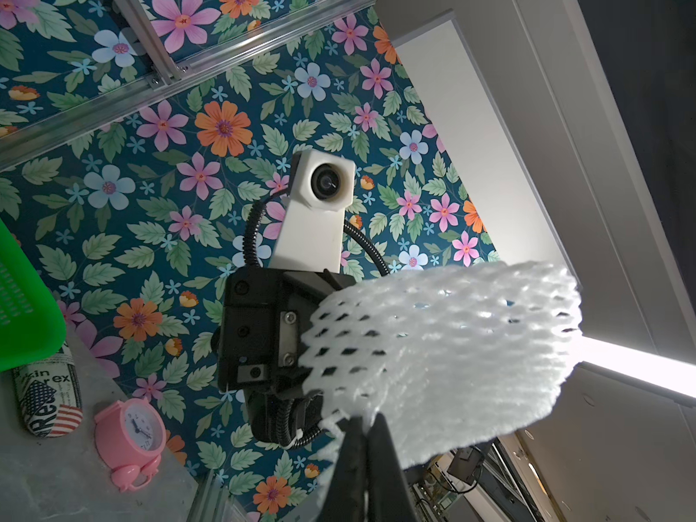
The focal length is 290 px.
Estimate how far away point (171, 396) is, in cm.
65.9
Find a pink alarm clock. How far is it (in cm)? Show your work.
Position in the image: (130, 432)
Opposite edges: (114, 403), (150, 479)
Apparent size = √((150 - 114)² + (479 - 403)²) = 84 px
Real size ≈ 14.5 cm
Distance from the camera = focal length × real size / apparent size = 290 × 14.5 / 84 = 50.1 cm
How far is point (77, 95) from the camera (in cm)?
53.4
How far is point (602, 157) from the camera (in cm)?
152.2
